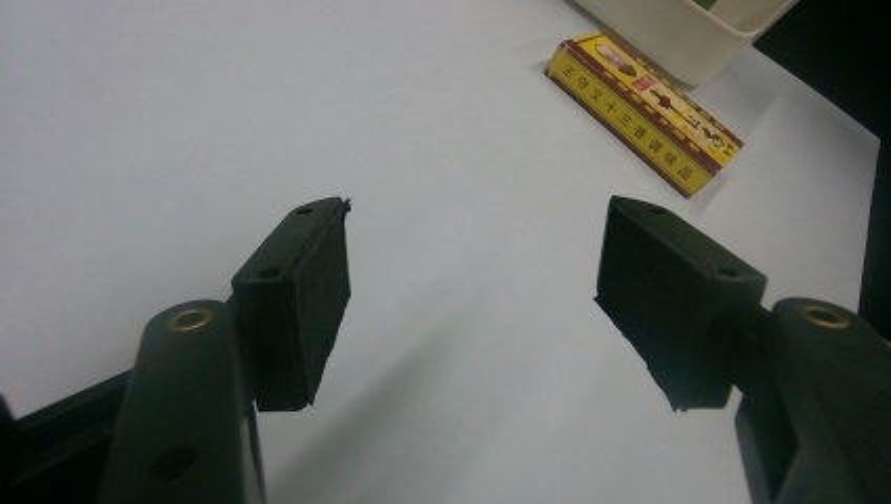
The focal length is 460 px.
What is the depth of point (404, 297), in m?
0.16
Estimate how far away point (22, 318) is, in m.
0.12
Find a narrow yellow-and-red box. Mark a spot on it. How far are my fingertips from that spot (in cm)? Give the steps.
Where the fingertips would meet: at (465, 232), depth ≈ 10.8 cm
Narrow yellow-and-red box: at (686, 143), depth ≈ 25.8 cm
Forward = object depth − fingertip depth = 25.8 − 10.8 = 15.0 cm
Right of the fingertips ≈ 13.2 cm
Down from the fingertips ≈ -5.7 cm
Straight-line distance = √(forward² + right² + down²) = √(15.0² + 13.2² + (-5.7)²) = 20.8 cm
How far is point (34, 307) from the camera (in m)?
0.12
